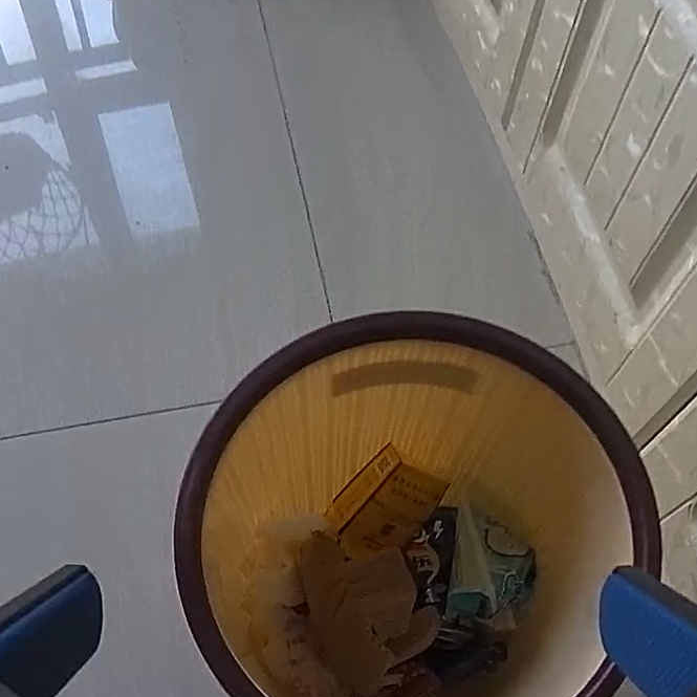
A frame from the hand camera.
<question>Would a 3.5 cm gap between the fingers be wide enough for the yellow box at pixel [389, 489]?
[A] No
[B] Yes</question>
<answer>A</answer>
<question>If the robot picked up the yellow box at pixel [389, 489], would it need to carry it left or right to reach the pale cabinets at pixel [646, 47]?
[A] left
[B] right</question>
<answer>B</answer>
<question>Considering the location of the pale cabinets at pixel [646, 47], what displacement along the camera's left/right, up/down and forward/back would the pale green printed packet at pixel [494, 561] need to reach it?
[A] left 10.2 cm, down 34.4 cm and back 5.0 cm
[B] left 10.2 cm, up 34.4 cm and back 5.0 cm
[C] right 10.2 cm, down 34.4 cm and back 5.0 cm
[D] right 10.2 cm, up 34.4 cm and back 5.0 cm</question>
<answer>D</answer>
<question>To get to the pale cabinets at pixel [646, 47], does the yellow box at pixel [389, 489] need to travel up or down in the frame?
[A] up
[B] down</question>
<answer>A</answer>
